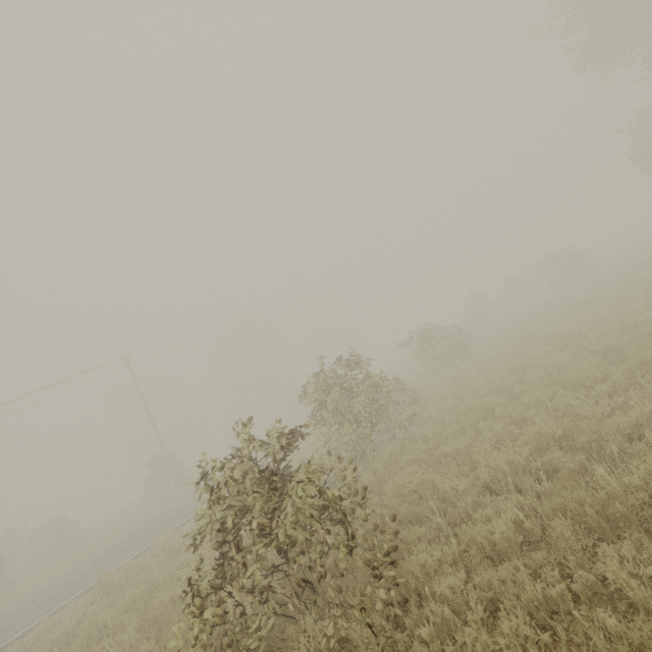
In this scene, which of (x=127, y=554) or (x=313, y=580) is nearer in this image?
(x=313, y=580)

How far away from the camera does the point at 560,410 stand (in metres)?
7.28

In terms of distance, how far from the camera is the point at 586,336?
1118 cm

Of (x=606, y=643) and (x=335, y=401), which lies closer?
(x=606, y=643)

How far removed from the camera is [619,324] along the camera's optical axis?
10266 millimetres

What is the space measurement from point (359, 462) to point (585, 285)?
21801 mm

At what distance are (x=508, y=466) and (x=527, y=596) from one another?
95.4 inches

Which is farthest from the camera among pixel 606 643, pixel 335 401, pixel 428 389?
pixel 428 389

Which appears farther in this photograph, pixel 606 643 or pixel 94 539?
pixel 94 539

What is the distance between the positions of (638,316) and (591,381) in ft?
12.0

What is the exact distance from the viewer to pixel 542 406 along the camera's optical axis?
7391 mm

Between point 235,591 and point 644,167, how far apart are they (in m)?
25.6

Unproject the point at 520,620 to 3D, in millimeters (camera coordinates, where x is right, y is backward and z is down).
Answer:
(1936, -3252, 2942)

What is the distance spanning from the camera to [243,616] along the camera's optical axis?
169 inches

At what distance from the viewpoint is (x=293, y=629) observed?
4.29 meters

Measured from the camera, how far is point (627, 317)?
424 inches

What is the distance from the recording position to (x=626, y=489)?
4012 millimetres

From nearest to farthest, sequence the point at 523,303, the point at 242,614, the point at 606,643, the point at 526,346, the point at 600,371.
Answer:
the point at 606,643 → the point at 242,614 → the point at 600,371 → the point at 526,346 → the point at 523,303

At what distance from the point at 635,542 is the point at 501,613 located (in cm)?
170

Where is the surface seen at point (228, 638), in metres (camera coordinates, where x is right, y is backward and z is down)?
(-1.25, -4.19, 4.01)
